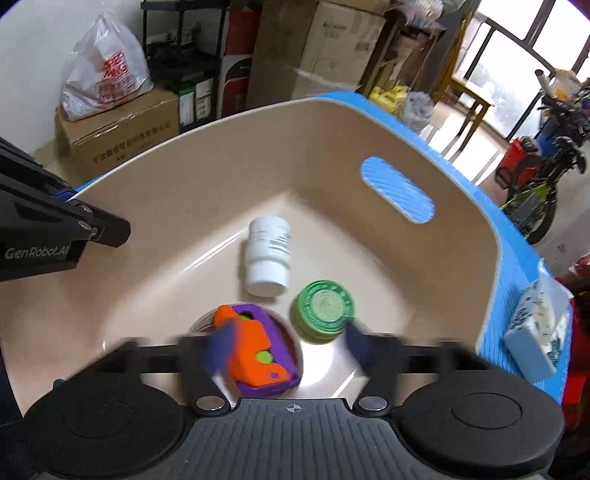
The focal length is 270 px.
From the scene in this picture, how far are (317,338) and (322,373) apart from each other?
2.9cm

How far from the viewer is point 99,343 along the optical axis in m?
0.171

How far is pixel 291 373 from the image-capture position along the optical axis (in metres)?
0.162

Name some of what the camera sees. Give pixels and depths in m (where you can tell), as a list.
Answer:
- orange-and-purple toy [258,351]: 0.165 m
- green tin [325,308]: 0.219 m
- patterned box [535,332]
- white bottle [268,259]: 0.214 m

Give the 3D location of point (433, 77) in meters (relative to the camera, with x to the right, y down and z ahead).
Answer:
(1.013, -1.330, 1.492)

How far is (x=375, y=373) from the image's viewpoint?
7.0 centimetres

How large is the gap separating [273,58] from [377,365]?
1.010 metres

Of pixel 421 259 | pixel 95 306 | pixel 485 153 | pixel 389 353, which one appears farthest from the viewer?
pixel 485 153

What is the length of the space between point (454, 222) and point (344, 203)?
0.369 feet

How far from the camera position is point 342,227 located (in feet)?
0.938

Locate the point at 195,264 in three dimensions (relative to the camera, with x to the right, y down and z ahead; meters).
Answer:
(-0.086, 0.004, 0.231)

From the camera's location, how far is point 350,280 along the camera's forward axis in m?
0.262

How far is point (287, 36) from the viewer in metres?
0.669

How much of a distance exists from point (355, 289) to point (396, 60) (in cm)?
143.5

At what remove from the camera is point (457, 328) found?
154 millimetres

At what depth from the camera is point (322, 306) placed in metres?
0.220

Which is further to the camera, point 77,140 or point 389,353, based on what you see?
point 77,140

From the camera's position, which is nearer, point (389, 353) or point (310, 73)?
point (389, 353)
